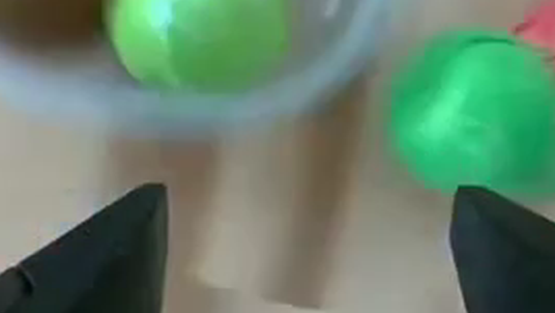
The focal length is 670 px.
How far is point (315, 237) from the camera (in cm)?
22.6
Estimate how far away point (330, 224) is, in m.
0.225
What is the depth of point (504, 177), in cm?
18.2
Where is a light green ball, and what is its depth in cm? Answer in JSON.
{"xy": [199, 15], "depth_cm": 18.5}
